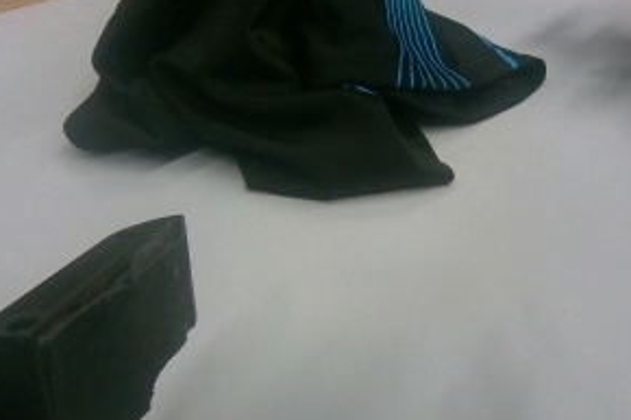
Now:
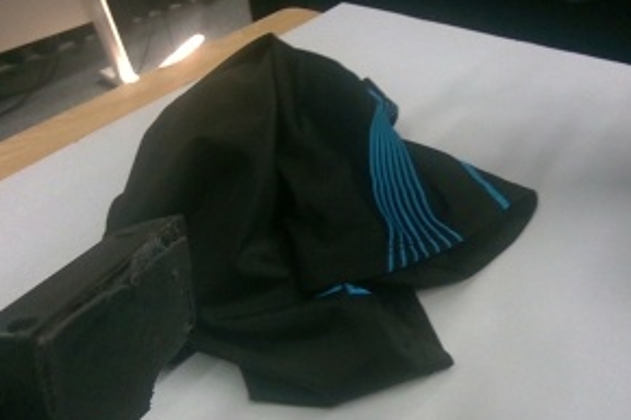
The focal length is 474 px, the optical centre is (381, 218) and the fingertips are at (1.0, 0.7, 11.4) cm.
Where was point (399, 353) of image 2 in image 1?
[403, 150]
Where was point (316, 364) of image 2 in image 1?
[318, 152]
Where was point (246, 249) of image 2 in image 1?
[258, 29]
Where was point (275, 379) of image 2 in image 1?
[273, 165]
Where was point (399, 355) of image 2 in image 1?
[403, 152]
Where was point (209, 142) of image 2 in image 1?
out of view
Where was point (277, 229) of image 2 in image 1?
[289, 30]
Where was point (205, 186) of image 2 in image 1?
out of view
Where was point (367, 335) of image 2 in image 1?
[374, 129]
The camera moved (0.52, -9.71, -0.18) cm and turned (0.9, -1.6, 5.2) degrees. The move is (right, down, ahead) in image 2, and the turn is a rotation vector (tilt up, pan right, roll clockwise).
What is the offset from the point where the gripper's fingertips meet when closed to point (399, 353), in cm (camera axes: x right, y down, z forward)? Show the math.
Match in image 1: (403, 150)
Lens distortion: small
Corrected for the turn = (403, 150) rotated by (-0.9, 1.6, -5.2) degrees = (410, 155)
Parallax in y = 155 - 353 = -198 px
Pixels from centre = 155 - 218 = -63 px
Depth = (focal length * move down - pixels from centre * move ahead) / parallax = (474 * (-9.71) - (-63) * (-0.18)) / (-198) = (-4602.54 - 11.34) / (-198) = -4613.88 / (-198) = 23.3 cm
Right of the camera = (x - centre x) * depth / focal length = (399 - 381) * 23.3 / 474 = 0.9 cm
Down from the camera = (y - centre y) * depth / focal length = (353 - 218) * 23.3 / 474 = 6.6 cm
Offset = (right, down, depth) - fingertips = (0.9, 6.6, 23.3) - (1.0, 0.7, 11.4) = (-0.1, 5.9, 11.9) cm
Between the fingers? no
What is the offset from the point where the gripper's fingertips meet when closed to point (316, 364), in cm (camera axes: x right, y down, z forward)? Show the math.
Match in image 1: (318, 152)
Lens distortion: small
Corrected for the turn = (318, 152) rotated by (-0.9, 1.6, -5.2) degrees = (326, 165)
Parallax in y = 165 - 364 = -199 px
Pixels from centre = 165 - 218 = -53 px
Depth = (focal length * move down - pixels from centre * move ahead) / parallax = (474 * (-9.71) - (-53) * (-0.18)) / (-199) = (-4602.54 - 9.54) / (-199) = -4612.08 / (-199) = 23.2 cm
Right of the camera = (x - centre x) * depth / focal length = (316 - 381) * 23.2 / 474 = -3.2 cm
Down from the camera = (y - centre y) * depth / focal length = (364 - 218) * 23.2 / 474 = 7.1 cm
Offset = (right, down, depth) - fingertips = (-3.2, 7.1, 23.2) - (1.0, 0.7, 11.4) = (-4.2, 6.4, 11.8) cm
Between the fingers? no
